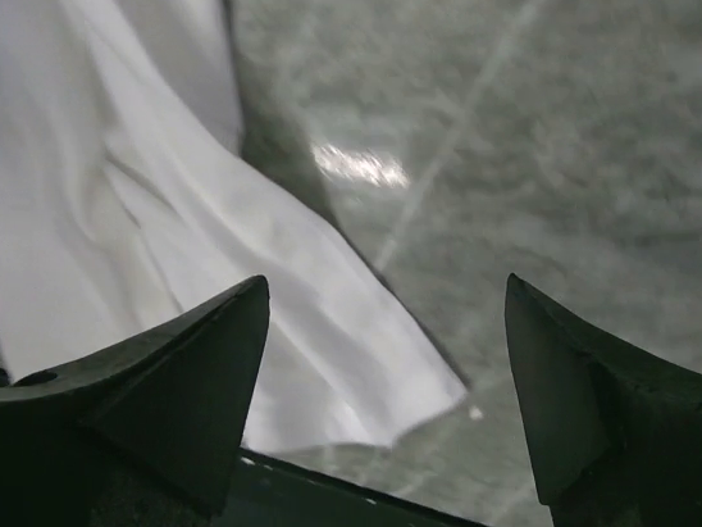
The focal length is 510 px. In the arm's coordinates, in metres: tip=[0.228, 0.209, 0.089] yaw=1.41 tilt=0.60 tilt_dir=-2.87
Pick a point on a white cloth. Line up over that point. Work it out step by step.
White cloth: pixel (126, 216)
Spot straight below the gripper: (440, 212)
Error right in the picture ≈ -0.167 m
Error up in the picture ≈ -0.014 m
Picture right, in the arm's axes = (cos(yaw), sin(yaw)) = (cos(1.41), sin(1.41)) = (0.160, 0.987)
Picture up, in the arm's axes = (-sin(yaw), cos(yaw)) = (-0.987, 0.160)
Move = error right × picture right + error up × picture up = -0.167 × (0.160, 0.987) + (-0.014) × (-0.987, 0.160) = (-0.013, -0.167) m
New position = tip + move = (0.228, 0.209) + (-0.013, -0.167) = (0.215, 0.042) m
Length of the move = √((-0.013)² + (-0.167)²) = 0.168 m
Already lined up (within 0.02 m)? 0.168 ≥ 0.02, so no
